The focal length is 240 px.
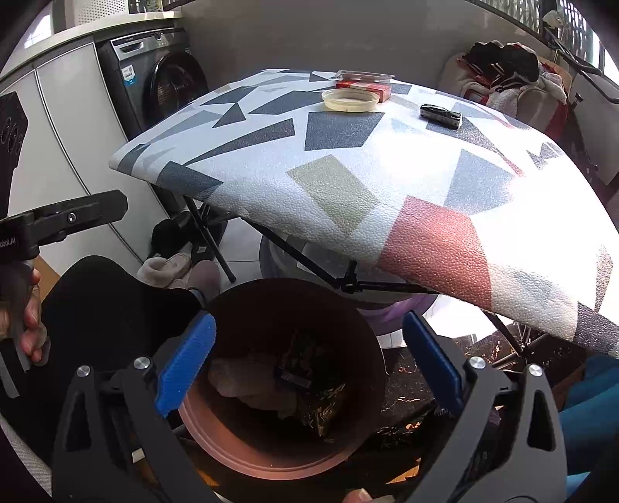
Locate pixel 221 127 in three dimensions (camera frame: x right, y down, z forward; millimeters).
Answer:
(-130, -177, 301)

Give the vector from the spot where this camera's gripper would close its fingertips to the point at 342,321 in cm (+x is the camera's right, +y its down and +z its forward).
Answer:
(4.1, 6.0, 17.1)

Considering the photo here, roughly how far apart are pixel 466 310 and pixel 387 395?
0.342 metres

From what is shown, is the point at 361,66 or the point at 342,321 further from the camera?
the point at 361,66

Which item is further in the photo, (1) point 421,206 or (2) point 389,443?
(2) point 389,443

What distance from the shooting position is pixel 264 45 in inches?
34.03

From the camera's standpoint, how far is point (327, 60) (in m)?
0.939

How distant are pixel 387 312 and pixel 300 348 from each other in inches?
7.14

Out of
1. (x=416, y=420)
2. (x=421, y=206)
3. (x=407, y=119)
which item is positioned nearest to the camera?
(x=421, y=206)

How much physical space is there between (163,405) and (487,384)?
0.348 feet

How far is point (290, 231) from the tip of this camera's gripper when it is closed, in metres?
0.067

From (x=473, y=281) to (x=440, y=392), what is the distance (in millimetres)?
89

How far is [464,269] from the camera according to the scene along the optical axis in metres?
0.131

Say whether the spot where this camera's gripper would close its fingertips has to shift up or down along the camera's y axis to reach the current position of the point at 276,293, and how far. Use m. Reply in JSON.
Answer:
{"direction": "down", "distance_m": 0.027}

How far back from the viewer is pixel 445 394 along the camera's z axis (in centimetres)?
6.2

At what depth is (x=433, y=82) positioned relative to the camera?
3.106ft

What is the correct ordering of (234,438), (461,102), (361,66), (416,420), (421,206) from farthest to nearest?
(361,66) → (416,420) → (461,102) → (234,438) → (421,206)

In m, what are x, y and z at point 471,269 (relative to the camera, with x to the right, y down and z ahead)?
(0.105, 0.014, 0.129)

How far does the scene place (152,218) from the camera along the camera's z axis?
811mm

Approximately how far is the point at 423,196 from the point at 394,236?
2.03 inches

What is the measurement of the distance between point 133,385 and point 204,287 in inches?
25.48

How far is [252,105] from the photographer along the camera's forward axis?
35.4 cm

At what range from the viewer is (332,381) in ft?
1.157

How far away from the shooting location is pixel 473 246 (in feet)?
0.449

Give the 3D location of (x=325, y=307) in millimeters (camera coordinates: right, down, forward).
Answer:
(20, 78, 307)

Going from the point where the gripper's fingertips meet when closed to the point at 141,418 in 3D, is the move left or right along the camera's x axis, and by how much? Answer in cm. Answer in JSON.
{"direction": "left", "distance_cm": 4.8}

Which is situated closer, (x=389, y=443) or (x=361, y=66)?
(x=389, y=443)
